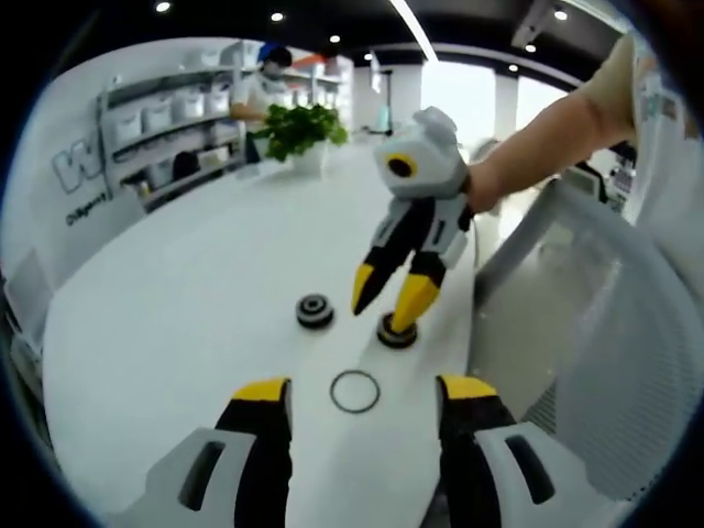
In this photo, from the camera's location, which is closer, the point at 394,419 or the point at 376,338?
the point at 394,419

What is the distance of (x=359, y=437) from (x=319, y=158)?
2.896 ft

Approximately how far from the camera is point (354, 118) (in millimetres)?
4385

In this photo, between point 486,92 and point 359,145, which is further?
point 486,92

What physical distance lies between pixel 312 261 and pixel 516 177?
313 mm

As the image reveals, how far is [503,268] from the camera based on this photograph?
281mm

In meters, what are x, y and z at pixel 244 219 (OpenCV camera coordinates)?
(-0.277, -0.124, 0.511)

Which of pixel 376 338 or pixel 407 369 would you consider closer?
pixel 407 369

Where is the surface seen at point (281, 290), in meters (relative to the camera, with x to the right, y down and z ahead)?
(-0.105, 0.028, 0.303)

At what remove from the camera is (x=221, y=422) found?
0.197ft

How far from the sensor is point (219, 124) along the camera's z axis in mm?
1977

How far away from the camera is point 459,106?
3.726 m

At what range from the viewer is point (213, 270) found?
0.347 m

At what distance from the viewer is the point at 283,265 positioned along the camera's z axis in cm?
35.0

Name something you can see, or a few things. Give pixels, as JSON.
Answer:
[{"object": "person", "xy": [265, 83]}]

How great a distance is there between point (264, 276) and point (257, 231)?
169 millimetres

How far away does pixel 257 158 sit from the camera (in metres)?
1.342

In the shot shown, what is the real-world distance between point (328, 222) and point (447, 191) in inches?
12.28
